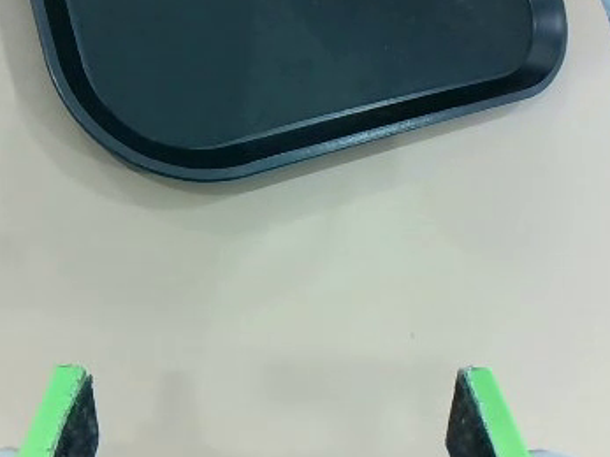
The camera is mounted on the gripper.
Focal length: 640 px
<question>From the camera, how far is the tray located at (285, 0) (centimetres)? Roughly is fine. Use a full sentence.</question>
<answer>The depth of the tray located at (285, 0) is 26 cm.</answer>
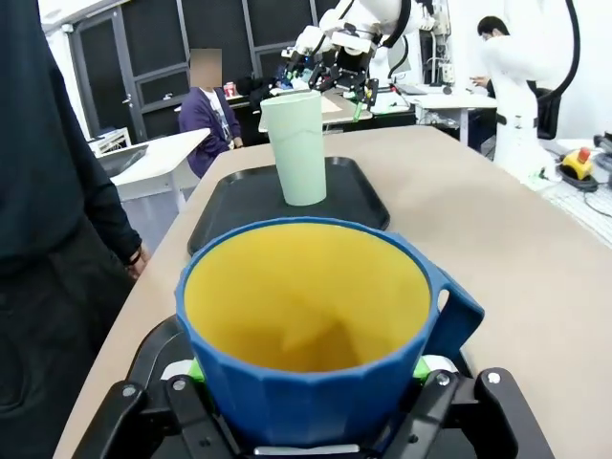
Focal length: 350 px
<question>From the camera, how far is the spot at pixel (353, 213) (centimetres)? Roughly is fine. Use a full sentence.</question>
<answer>The depth of the spot at pixel (353, 213) is 48 cm.</answer>
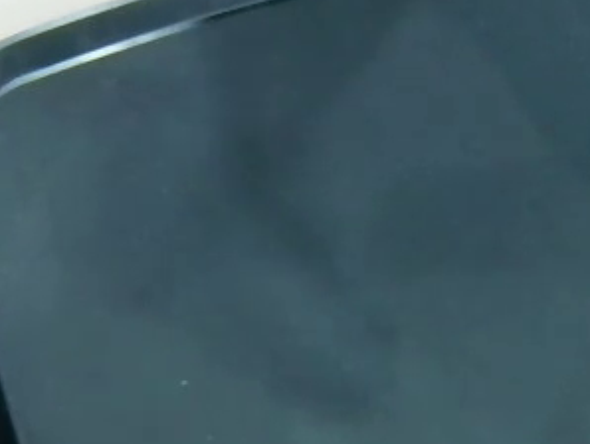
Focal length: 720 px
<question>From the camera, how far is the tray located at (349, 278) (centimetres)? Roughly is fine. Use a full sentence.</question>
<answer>The depth of the tray located at (349, 278) is 28 cm.</answer>
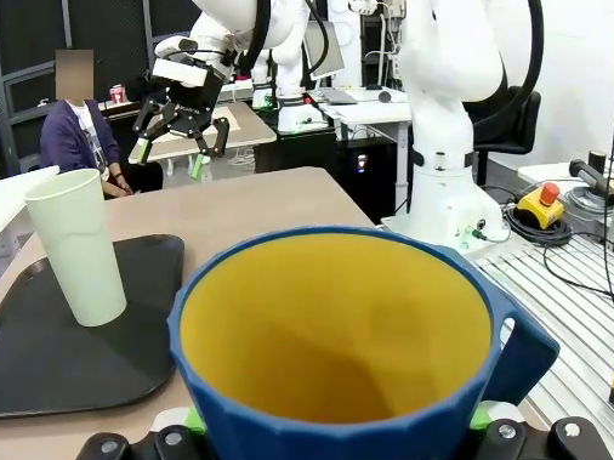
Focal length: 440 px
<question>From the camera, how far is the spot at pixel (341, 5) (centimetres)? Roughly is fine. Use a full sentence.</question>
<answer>The depth of the spot at pixel (341, 5) is 271 cm.</answer>
